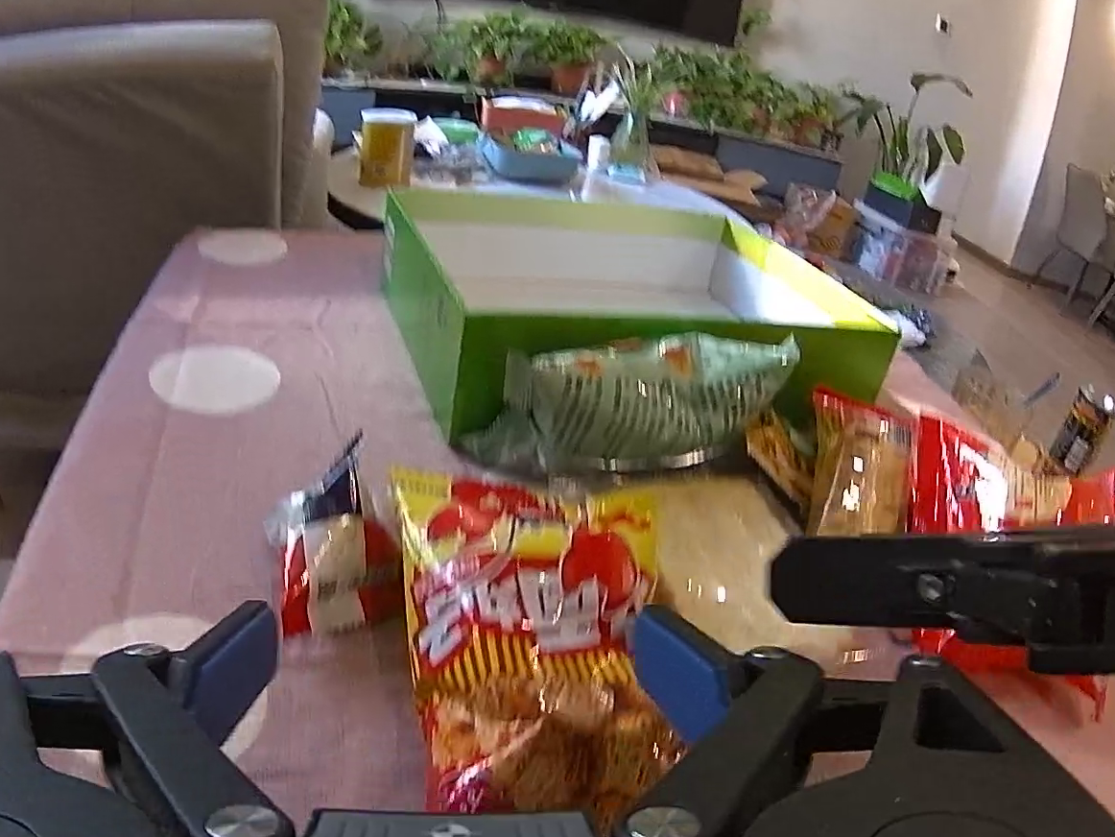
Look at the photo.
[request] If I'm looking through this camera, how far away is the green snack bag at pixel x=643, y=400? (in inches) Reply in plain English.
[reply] The green snack bag at pixel x=643, y=400 lies at roughly 11.1 inches from the camera.
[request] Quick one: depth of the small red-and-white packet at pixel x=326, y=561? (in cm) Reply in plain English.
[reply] Along the camera's viewing axis, the small red-and-white packet at pixel x=326, y=561 is 23.0 centimetres out.
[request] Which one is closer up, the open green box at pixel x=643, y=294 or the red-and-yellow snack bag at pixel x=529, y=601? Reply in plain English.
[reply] Looking at the open green box at pixel x=643, y=294 and the red-and-yellow snack bag at pixel x=529, y=601, the camera sits closer to the red-and-yellow snack bag.
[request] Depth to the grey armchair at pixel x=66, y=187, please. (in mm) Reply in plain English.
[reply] The z-distance from the camera to the grey armchair at pixel x=66, y=187 is 573 millimetres.
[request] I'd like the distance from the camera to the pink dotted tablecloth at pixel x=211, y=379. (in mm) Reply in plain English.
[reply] The distance from the camera to the pink dotted tablecloth at pixel x=211, y=379 is 361 millimetres.
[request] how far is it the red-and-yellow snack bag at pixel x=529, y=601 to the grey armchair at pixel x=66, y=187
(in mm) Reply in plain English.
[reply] The red-and-yellow snack bag at pixel x=529, y=601 and the grey armchair at pixel x=66, y=187 sit about 606 millimetres from each other.
